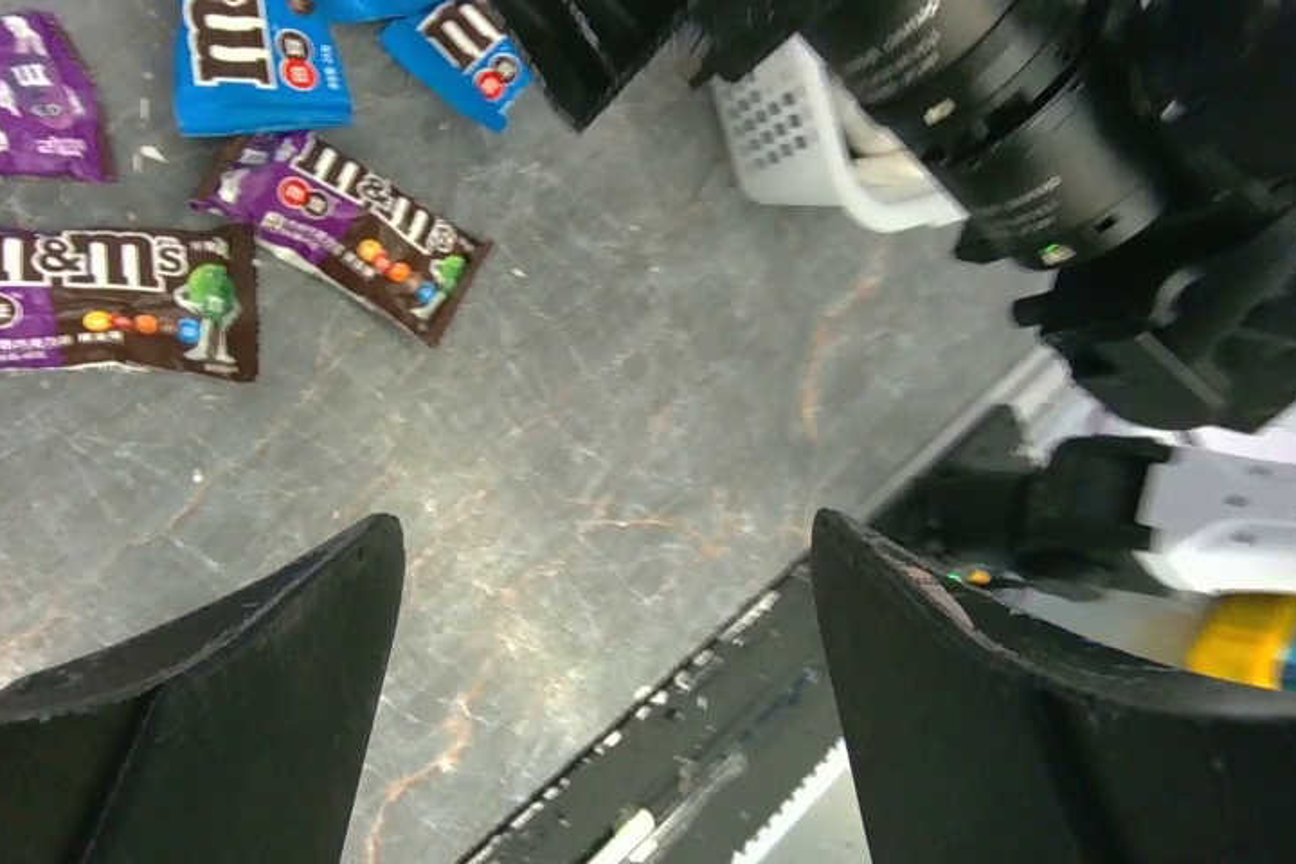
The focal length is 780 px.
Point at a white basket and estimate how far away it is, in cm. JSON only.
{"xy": [789, 144], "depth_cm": 37.1}
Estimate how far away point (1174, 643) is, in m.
0.695
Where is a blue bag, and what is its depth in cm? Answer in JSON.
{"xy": [260, 63], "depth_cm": 29.4}
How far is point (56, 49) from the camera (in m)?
0.277
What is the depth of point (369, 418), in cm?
34.3
